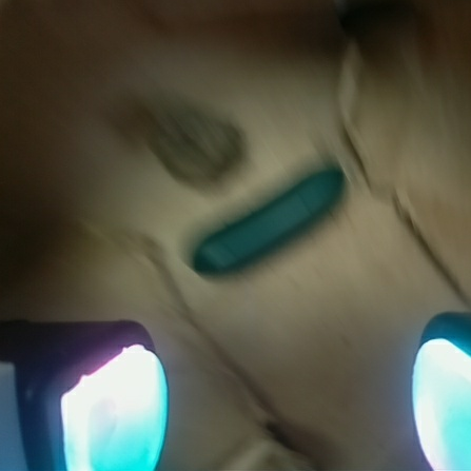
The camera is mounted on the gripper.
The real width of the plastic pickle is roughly 20 millimetres.
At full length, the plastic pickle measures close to 77 millimetres.
